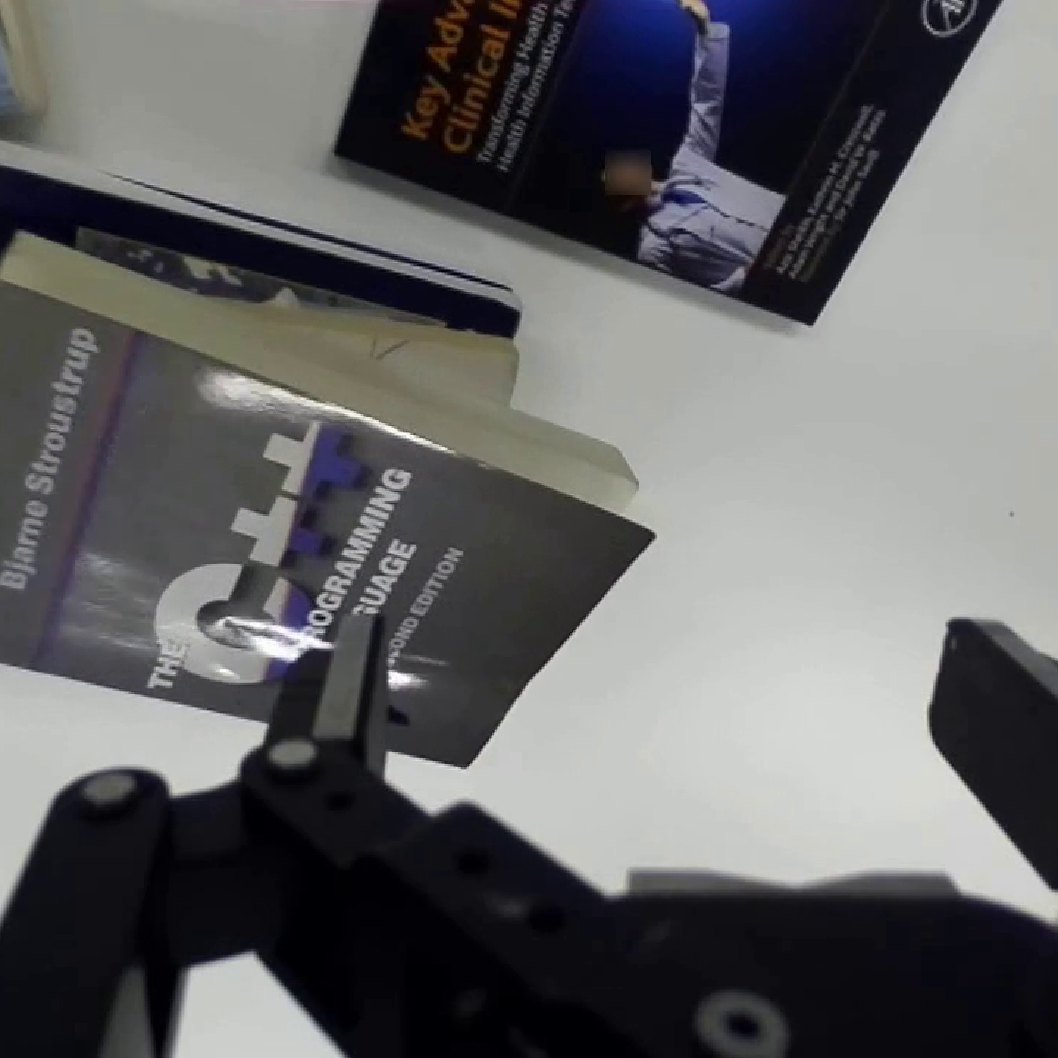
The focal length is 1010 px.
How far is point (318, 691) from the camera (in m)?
0.13
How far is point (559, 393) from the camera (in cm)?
47.1
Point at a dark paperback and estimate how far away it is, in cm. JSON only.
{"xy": [692, 130], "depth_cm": 40.7}
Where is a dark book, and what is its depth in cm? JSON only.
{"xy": [216, 490], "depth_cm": 34.7}
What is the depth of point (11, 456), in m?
0.33
